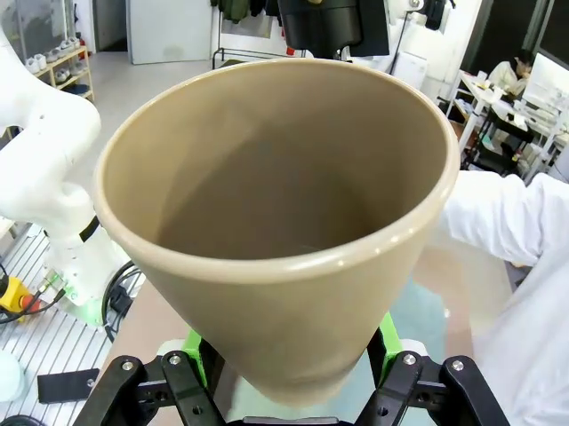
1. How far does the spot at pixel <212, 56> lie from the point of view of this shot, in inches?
139.8 in
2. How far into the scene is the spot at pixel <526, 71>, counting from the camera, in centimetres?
229.1 cm
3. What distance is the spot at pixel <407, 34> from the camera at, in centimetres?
292.2 cm
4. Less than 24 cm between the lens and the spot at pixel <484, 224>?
No
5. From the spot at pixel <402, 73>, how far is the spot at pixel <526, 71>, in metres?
1.384 m
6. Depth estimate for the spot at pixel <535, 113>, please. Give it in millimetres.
2114 mm
